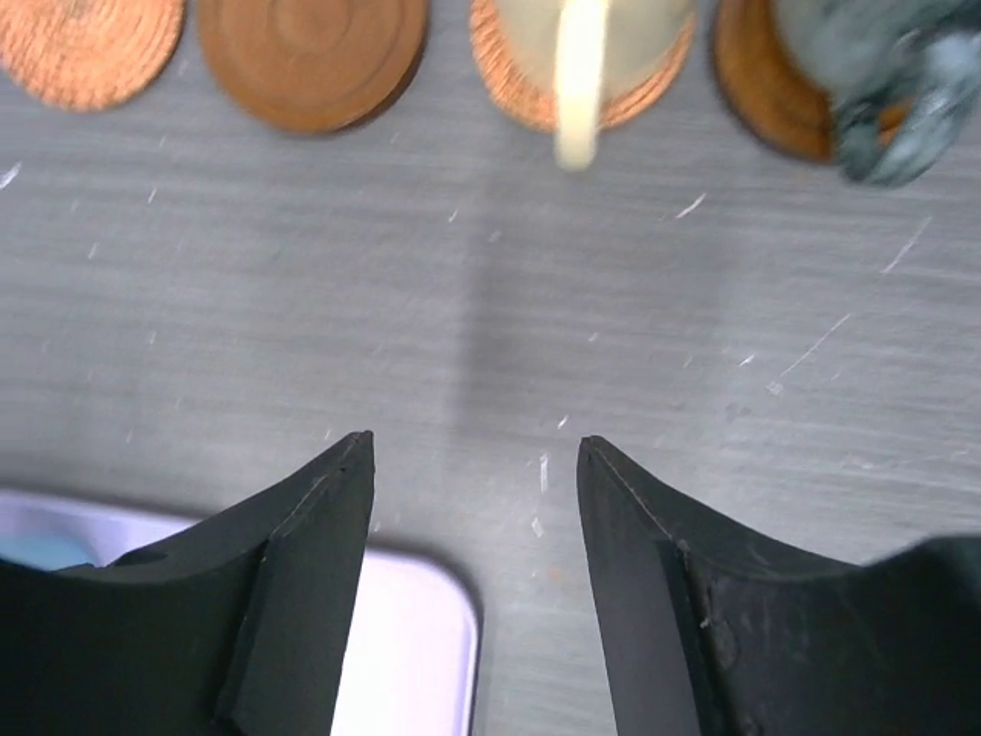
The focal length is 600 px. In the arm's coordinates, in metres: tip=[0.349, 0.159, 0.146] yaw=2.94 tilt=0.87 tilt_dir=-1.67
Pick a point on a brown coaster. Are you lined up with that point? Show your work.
Brown coaster: at (311, 65)
Spot straight below the gripper: (513, 411)
Gap right in the image ≈ -0.092 m
Gap up in the image ≈ 0.160 m
Image right, in the arm's axes = (cos(yaw), sin(yaw)) = (cos(2.94), sin(2.94)) = (-0.980, 0.200)
Image up, in the arm's axes = (-sin(yaw), cos(yaw)) = (-0.200, -0.980)
Move = gap right * image right + gap up * image up = -0.092 * (-0.980, 0.200) + 0.160 * (-0.200, -0.980) = (0.058, -0.175) m
Target = tip + move = (0.349, 0.159) + (0.058, -0.175) = (0.407, -0.016) m
Length of the move = sqrt(0.058^2 + (-0.175)^2) = 0.184 m
Lined up (within 0.02 m)? 0.184 >= 0.02, so no
